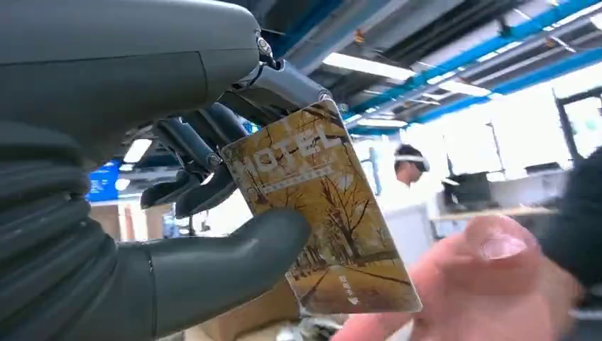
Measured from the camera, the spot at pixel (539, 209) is 1.9 metres away.
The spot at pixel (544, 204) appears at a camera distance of 2.0 metres.
